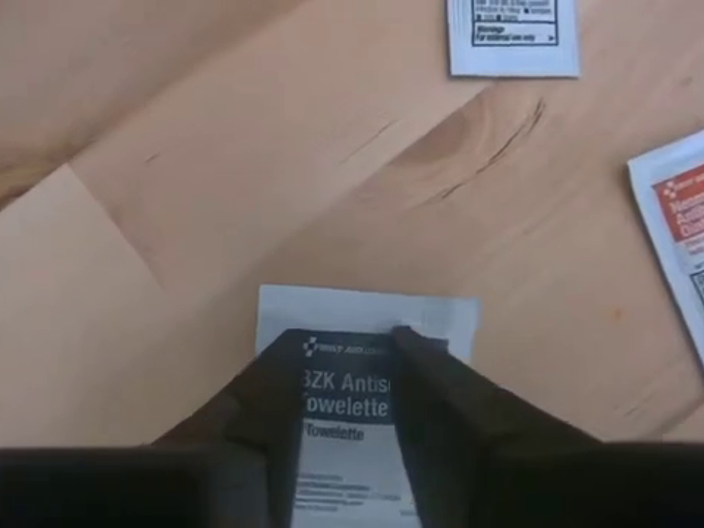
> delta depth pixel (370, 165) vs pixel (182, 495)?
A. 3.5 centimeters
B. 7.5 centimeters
B
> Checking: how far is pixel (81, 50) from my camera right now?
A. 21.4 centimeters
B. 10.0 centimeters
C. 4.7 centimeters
B
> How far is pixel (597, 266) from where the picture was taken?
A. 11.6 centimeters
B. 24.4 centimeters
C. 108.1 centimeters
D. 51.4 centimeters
A
